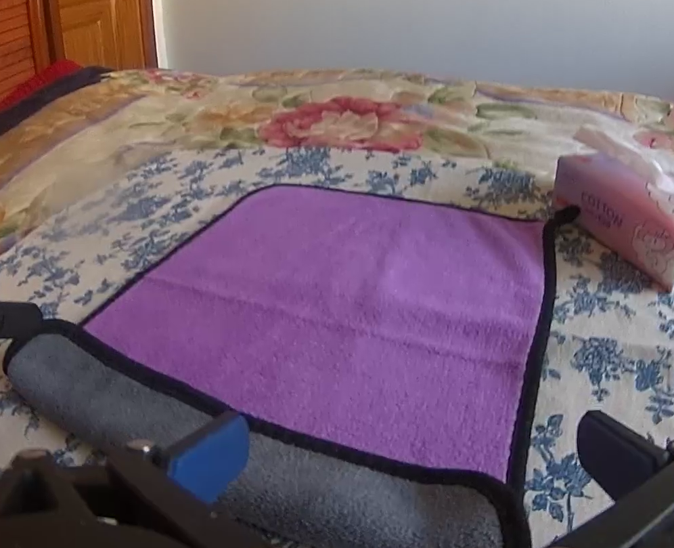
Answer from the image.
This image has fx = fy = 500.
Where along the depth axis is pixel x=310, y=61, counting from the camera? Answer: 69.0 inches
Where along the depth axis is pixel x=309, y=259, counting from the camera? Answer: 14.8 inches
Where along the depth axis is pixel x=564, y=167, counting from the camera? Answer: 16.1 inches
